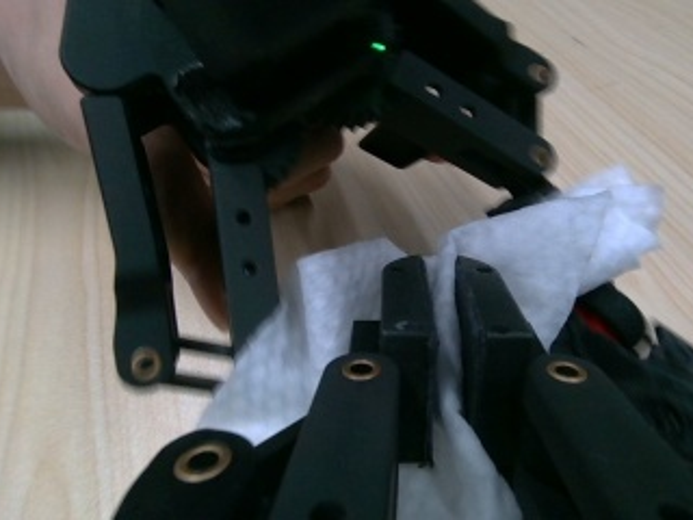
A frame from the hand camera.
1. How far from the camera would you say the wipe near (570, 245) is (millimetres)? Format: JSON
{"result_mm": 85}
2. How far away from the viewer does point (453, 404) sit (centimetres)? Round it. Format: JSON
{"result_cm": 8}
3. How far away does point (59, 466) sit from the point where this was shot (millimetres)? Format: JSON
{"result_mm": 138}
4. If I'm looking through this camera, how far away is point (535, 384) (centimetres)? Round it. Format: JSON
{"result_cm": 6}
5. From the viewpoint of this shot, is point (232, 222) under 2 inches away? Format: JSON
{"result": false}
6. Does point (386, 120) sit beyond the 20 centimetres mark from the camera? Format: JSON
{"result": false}
